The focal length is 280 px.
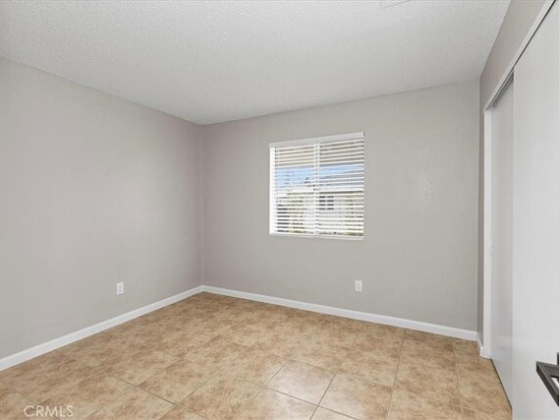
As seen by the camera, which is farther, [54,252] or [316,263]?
[316,263]

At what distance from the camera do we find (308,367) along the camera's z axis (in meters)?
2.34

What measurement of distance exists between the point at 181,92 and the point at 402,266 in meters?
3.10

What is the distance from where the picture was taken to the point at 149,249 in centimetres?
362

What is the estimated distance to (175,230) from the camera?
398cm

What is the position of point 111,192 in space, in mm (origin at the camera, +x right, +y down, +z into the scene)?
(-1883, -197, 3181)

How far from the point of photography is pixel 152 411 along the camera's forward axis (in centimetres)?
184

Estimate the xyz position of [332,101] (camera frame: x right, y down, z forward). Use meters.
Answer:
(0.63, -1.29, 3.35)

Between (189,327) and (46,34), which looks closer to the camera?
(46,34)

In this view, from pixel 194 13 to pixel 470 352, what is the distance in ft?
11.5

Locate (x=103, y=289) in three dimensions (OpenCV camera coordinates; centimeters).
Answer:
(-192, 87, 310)

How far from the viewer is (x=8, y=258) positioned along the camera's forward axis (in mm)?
2382

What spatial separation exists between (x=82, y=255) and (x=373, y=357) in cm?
300

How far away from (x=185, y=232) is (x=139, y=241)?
73 centimetres

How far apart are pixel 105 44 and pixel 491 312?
3.76 metres

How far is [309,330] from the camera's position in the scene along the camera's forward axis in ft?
9.94

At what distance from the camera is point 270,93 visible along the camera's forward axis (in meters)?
3.16

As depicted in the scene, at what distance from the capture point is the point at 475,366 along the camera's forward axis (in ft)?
7.59

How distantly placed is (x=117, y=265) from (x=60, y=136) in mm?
1453

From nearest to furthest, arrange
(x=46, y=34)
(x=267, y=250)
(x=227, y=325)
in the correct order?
(x=46, y=34), (x=227, y=325), (x=267, y=250)

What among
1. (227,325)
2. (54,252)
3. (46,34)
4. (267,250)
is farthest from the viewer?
(267,250)

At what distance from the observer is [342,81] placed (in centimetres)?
280

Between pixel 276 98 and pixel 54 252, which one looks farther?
pixel 276 98
